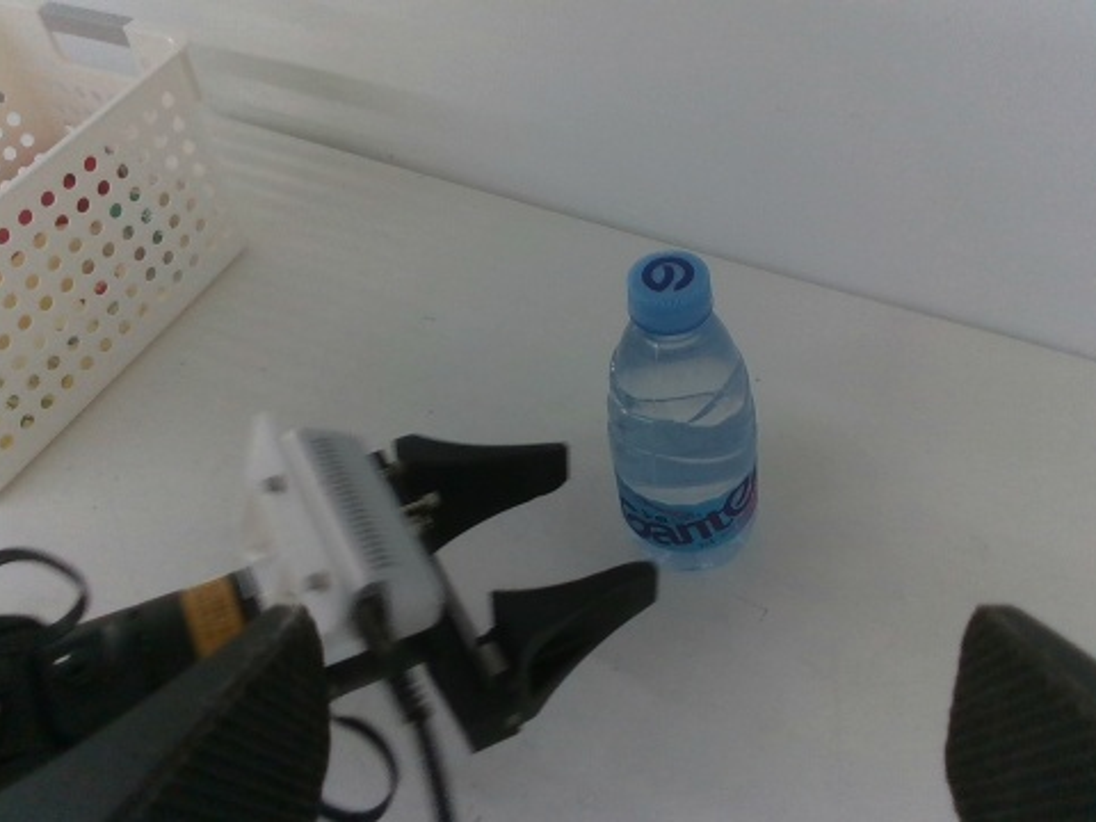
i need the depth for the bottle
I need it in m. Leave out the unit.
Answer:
0.40
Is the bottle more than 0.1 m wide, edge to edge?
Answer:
no
